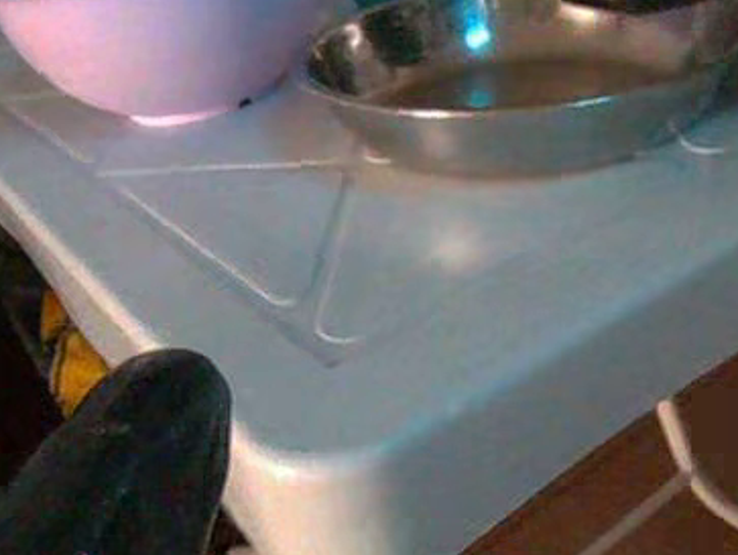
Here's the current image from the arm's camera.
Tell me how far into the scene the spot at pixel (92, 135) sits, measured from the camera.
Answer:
Maybe 14.8 inches.
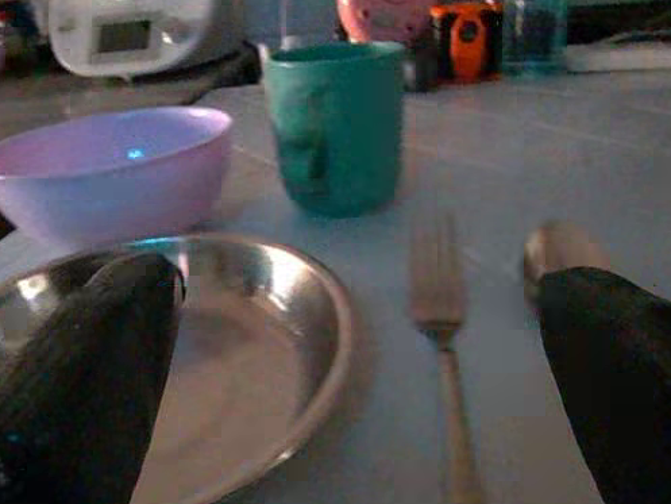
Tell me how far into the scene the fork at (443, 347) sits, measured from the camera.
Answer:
Maybe 8.2 inches.
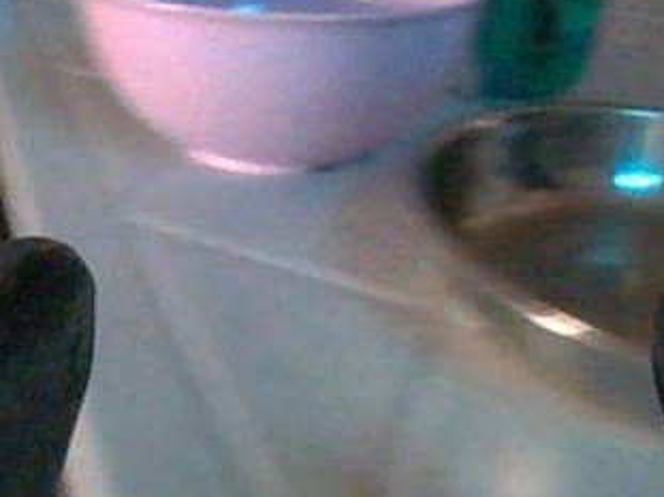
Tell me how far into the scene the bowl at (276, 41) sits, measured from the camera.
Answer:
Maybe 10.0 inches.
